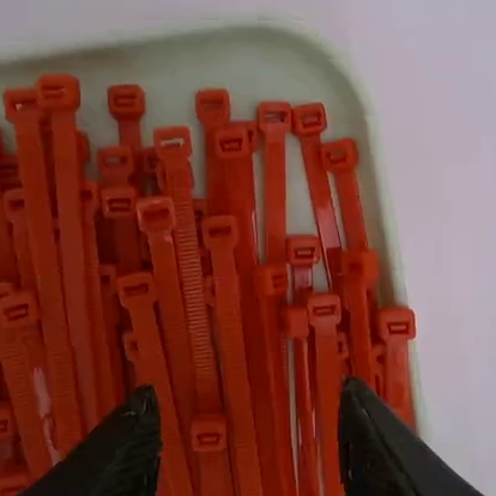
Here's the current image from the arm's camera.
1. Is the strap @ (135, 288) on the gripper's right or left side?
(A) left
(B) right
(A)
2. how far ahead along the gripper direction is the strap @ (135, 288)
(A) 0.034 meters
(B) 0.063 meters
(A)
